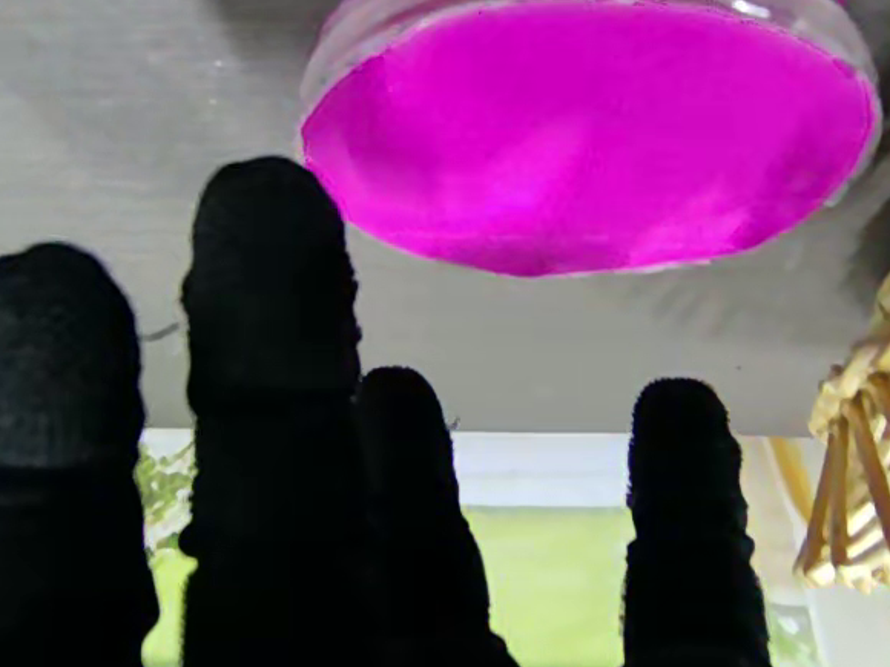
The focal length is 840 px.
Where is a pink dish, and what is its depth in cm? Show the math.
Pixel: (594, 91)
Edge pixels: (306, 107), (871, 64)
Apparent size = sqrt((871 - 306)^2 + (107 - 64)^2) = 567 px
True size: about 7.5 cm
Distance = focal length * true size / apparent size = 840 * 7.5 / 567 = 11.1 cm
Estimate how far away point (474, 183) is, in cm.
13.6
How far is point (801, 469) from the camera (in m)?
0.415
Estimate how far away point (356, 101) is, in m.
0.116
